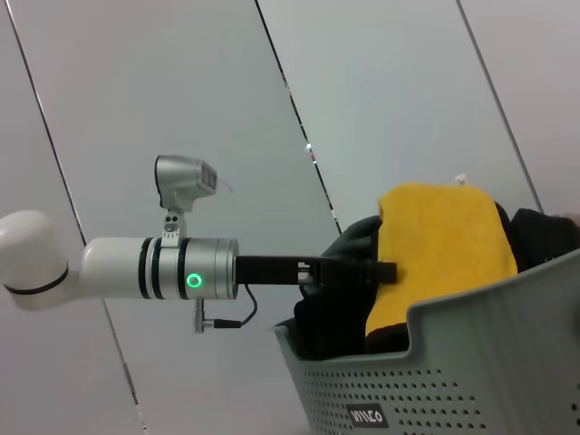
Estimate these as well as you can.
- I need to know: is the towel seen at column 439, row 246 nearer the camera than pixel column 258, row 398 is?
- Yes
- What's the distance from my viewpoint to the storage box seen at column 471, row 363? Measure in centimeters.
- About 38.0 cm
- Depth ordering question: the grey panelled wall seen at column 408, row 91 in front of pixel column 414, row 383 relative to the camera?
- No
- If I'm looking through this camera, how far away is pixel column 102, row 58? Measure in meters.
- About 0.849 m
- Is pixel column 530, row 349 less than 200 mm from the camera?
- No
